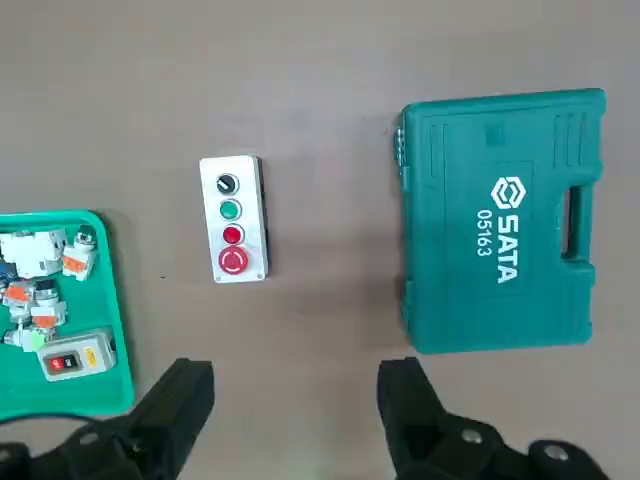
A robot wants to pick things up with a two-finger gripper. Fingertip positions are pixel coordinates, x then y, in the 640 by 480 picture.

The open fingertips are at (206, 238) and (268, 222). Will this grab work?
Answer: Yes

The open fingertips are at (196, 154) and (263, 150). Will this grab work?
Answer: No

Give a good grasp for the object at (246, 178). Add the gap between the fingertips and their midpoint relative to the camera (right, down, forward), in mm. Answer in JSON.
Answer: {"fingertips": [[205, 221], [269, 217]], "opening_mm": 90, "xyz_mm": [-119, -35, 534]}

